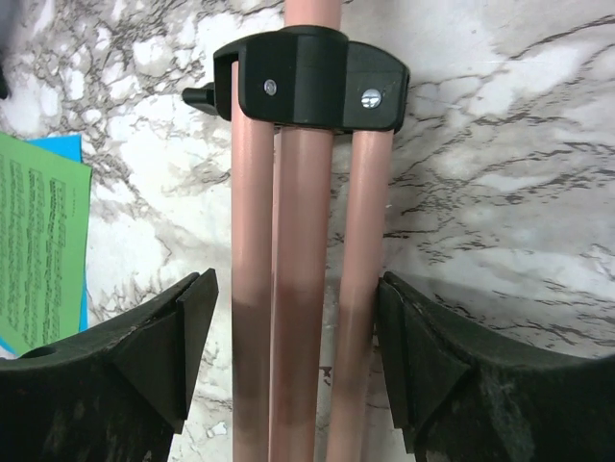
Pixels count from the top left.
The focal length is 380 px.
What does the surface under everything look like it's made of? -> Marble or marble-patterned stone
Verify: the surface at column 213, row 336 has smaller depth from the camera than the black collar seen at column 307, row 78. Yes or no? -> No.
depth from camera for the surface at column 554, row 79
(Unit: cm) -> 11.6cm.
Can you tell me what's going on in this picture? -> Two black gripper fingers are positioned around a folded tripod-like object with pinkish tubes and a black joint, lying on a marble-patterned surface with green and blue flat items off to the left.
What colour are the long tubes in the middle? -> Dusty pink, like rose gold
camera to the surface at column 575, row 199 distance pls
(Unit: cm) -> 11.5cm.
Is the surface at column 132, row 282 at less than 50cm from the camera? Yes or no? -> Yes.
